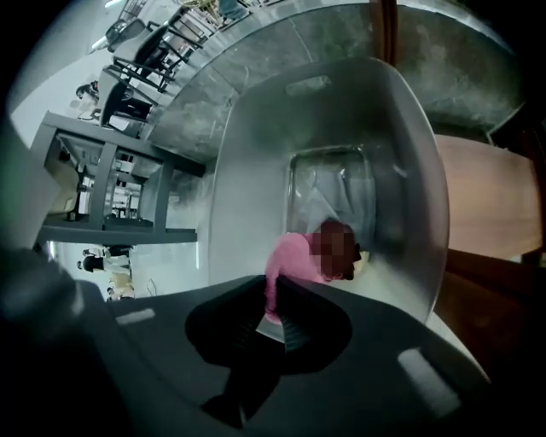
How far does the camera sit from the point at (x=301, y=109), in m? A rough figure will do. Roughly 0.22 meters from the viewpoint.
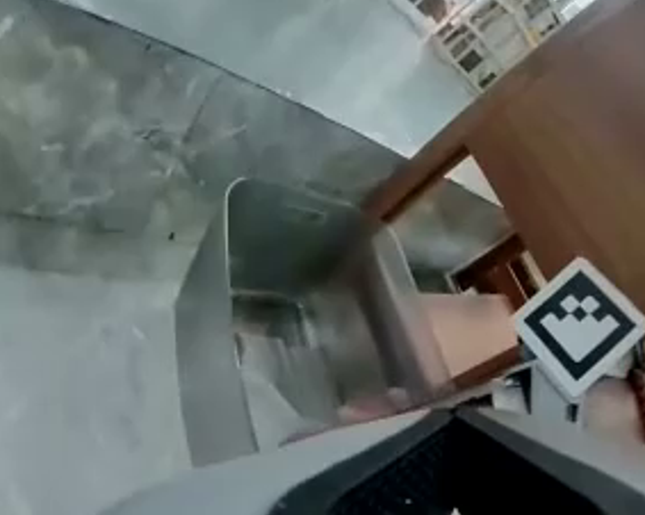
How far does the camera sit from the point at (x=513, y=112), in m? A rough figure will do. Roughly 0.38 meters from the viewpoint.
